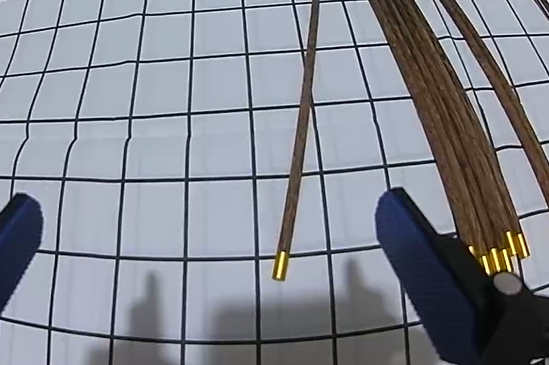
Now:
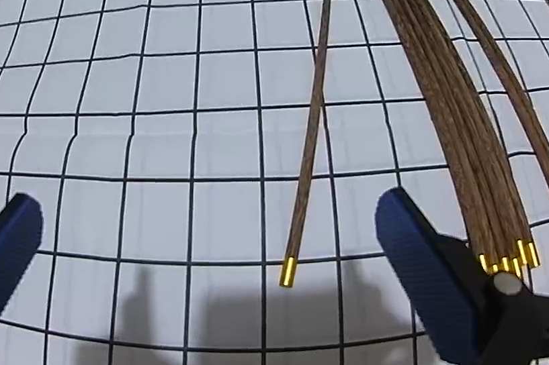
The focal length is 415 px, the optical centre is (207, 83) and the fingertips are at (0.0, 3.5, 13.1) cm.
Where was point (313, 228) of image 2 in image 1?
[304, 223]
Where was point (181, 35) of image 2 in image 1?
[174, 42]
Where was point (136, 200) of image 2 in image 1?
[133, 200]
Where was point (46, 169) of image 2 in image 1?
[47, 172]
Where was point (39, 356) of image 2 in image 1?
[43, 352]
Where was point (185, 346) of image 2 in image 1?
[182, 339]
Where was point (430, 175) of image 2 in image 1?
[417, 170]
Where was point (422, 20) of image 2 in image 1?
[408, 21]
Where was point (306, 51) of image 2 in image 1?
[295, 54]
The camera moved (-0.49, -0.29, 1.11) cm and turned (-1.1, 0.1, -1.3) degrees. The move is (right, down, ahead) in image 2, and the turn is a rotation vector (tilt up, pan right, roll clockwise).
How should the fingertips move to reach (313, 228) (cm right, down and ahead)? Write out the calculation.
Same point in image 1: (304, 223)
Lens distortion: too large to triangulate
Depth by eye ≈ 20.9 cm
Right of the camera ≈ 5.7 cm
Down from the camera ≈ 7.8 cm
From the fingertips = (right, down, depth) − fingertips = (5.7, 7.8, 20.9) − (0.0, 3.5, 13.1) = (5.7, 4.3, 7.8) cm
Would the fingertips close on that exact spot? no
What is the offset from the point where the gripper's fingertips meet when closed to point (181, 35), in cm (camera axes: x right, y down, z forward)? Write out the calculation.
Same point in image 1: (174, 42)
Lens distortion: small
Corrected for the turn = (174, 42) rotated by (1.1, -0.1, 1.3) degrees = (174, 33)
Disparity in x = 174 − 181 = -7 px, too small to triangulate
Depth by eye ≈ 29.8 cm
Right of the camera = (x − centre x) × depth / focal length = (181 − 207) × 29.8 / 415 = -1.9 cm
Down from the camera = (y − centre y) × depth / focal length = (35 − 83) × 29.8 / 415 = -3.4 cm
From the fingertips = (right, down, depth) − fingertips = (-1.9, -3.4, 29.8) − (0.0, 3.5, 13.1) = (-1.9, -6.9, 16.7) cm
Would the fingertips close on that exact spot? no
